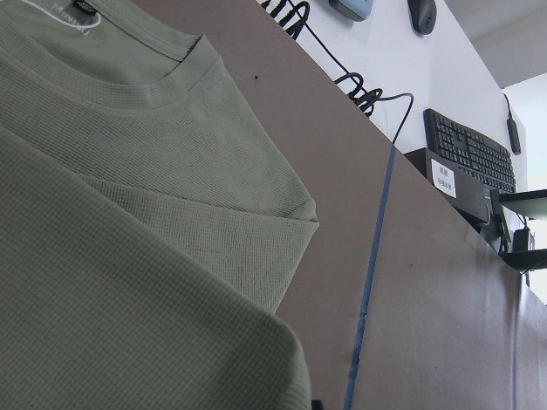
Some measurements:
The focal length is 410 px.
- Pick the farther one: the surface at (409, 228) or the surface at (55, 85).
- the surface at (409, 228)
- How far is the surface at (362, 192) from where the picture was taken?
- about 0.460 meters
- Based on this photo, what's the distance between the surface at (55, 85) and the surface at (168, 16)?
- about 0.117 meters
